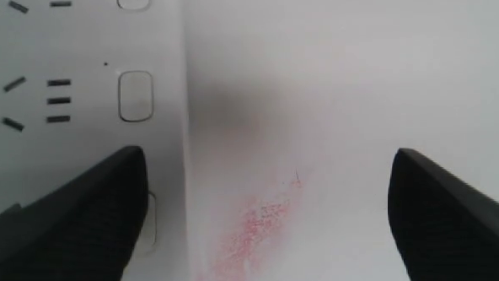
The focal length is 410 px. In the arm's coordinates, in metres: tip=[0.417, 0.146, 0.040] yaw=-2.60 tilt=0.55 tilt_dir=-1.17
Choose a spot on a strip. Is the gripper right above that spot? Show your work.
Strip: at (18, 82)
Spot straight below the gripper: (253, 187)
Error right in the picture ≈ -0.084 m
Error up in the picture ≈ 0.037 m
Picture right, in the arm's axes = (cos(yaw), sin(yaw)) = (cos(-2.60), sin(-2.60)) = (-0.857, -0.516)
Picture up, in the arm's axes = (-sin(yaw), cos(yaw)) = (0.516, -0.857)
Move = error right * picture right + error up * picture up = -0.084 * (-0.857, -0.516) + 0.037 * (0.516, -0.857) = (0.091, 0.012) m
New position = tip + move = (0.417, 0.146) + (0.091, 0.012) = (0.508, 0.158) m
Length of the move = sqrt(0.091^2 + 0.012^2) = 0.092 m
Lined up (within 0.02 m)? 0.092 >= 0.02, so no
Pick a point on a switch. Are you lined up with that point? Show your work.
Switch: at (136, 95)
Spot straight below the gripper: (253, 187)
Error right in the picture ≈ -0.045 m
Error up in the picture ≈ 0.033 m
Picture right, in the arm's axes = (cos(yaw), sin(yaw)) = (cos(-2.60), sin(-2.60)) = (-0.857, -0.516)
Picture up, in the arm's axes = (-sin(yaw), cos(yaw)) = (0.516, -0.857)
Move = error right * picture right + error up * picture up = -0.045 * (-0.857, -0.516) + 0.033 * (0.516, -0.857) = (0.056, -0.005) m
New position = tip + move = (0.417, 0.146) + (0.056, -0.005) = (0.473, 0.141) m
Length of the move = sqrt(0.056^2 + (-0.005)^2) = 0.056 m
Lined up (within 0.02 m)? 0.056 >= 0.02, so no
